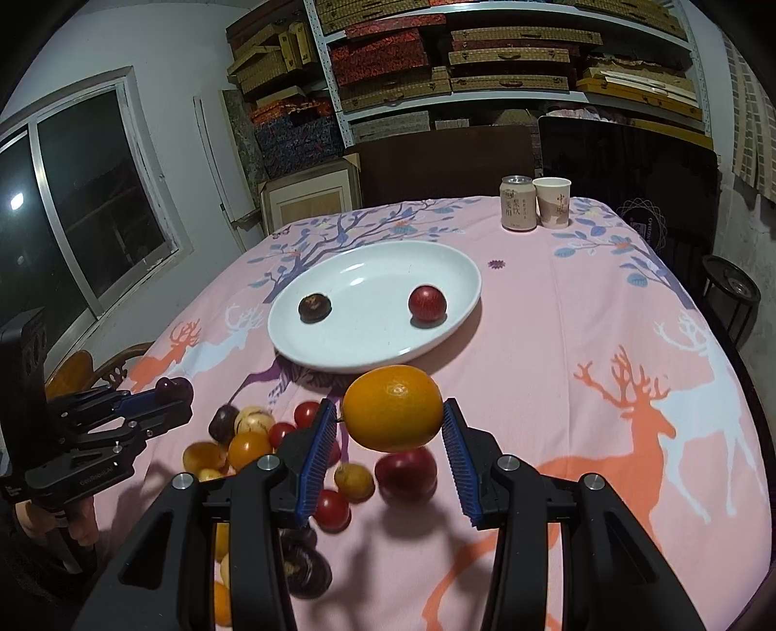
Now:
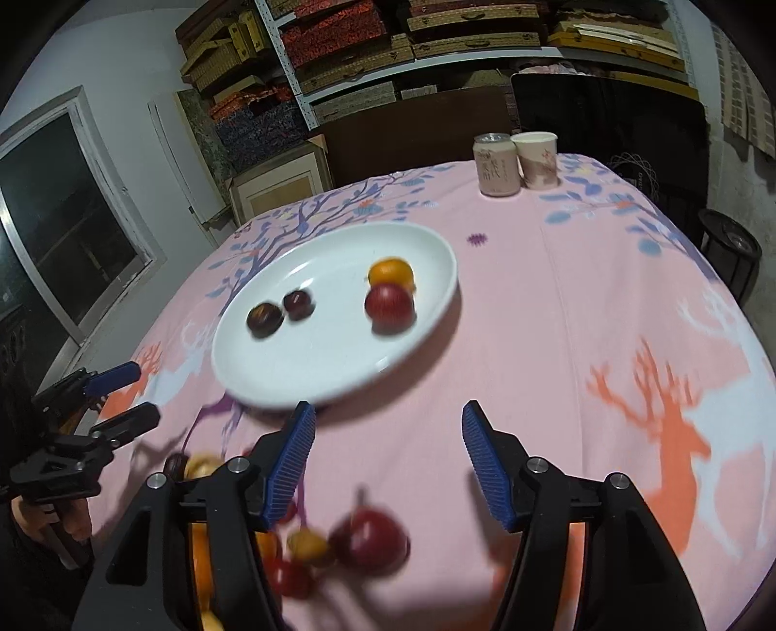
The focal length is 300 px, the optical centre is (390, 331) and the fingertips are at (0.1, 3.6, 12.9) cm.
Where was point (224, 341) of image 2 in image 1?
[278, 320]
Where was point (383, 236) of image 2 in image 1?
[420, 252]
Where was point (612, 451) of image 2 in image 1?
[592, 420]
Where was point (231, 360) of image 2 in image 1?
[285, 334]
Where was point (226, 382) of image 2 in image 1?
[281, 349]
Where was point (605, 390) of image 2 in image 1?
[588, 378]
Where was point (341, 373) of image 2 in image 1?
[384, 350]
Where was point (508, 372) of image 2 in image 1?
[515, 360]
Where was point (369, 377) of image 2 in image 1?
[407, 356]
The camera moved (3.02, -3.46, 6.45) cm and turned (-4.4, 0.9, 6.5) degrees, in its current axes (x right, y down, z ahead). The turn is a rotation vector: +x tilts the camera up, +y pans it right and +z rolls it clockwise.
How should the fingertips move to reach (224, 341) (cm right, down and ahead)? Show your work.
Same point in image 1: (278, 320)
Lens distortion: too large to triangulate
Depth ≈ 28.2 cm
Right of the camera ≈ -17.5 cm
Down from the camera ≈ 1.1 cm
Offset = (right, down, depth) - fingertips = (-17.5, 1.1, 28.2) - (0.1, 3.6, 12.9) = (-17.6, -2.5, 15.3) cm
Between the fingers? no
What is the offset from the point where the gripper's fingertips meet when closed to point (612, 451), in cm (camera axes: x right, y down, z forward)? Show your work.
Same point in image 1: (592, 420)
Lens distortion: too large to triangulate
Depth ≈ 13.0 cm
Right of the camera ≈ 13.2 cm
Down from the camera ≈ 7.1 cm
Offset = (right, down, depth) - fingertips = (13.2, 7.1, 13.0) - (0.1, 3.6, 12.9) = (13.1, 3.5, 0.1) cm
Between the fingers? no
